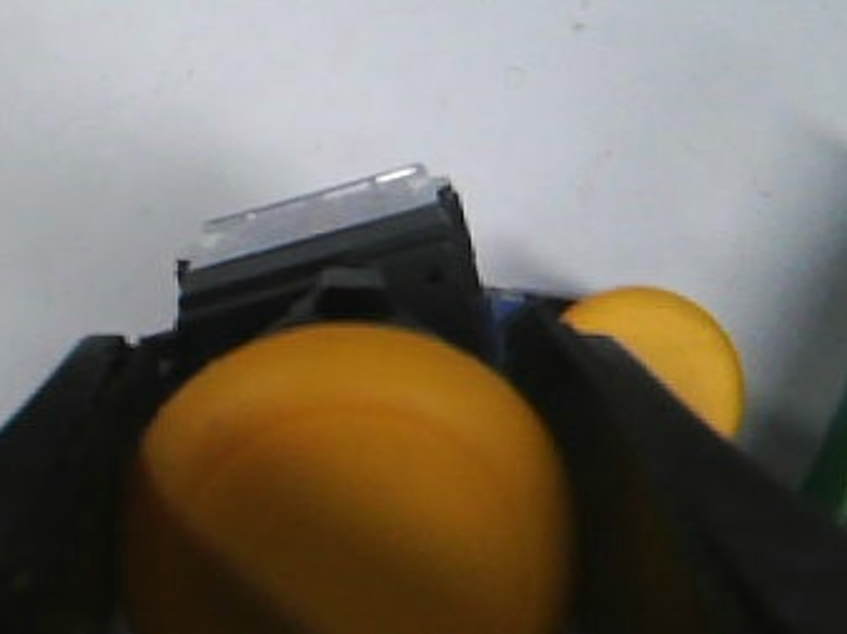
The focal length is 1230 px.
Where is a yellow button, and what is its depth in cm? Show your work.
Position in the image: (667, 329)
Edge pixels: (605, 294), (744, 393)
Size in pixels = √((744 − 605)² + (393 − 294)²) = 171 px
Actual size ≈ 3.1 cm
Depth = focal length × actual size ÷ size in pixels = 1230 × 3.1 ÷ 171 = 22.3 cm
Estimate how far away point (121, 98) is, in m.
0.295
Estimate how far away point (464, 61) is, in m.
0.302
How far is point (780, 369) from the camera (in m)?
0.301
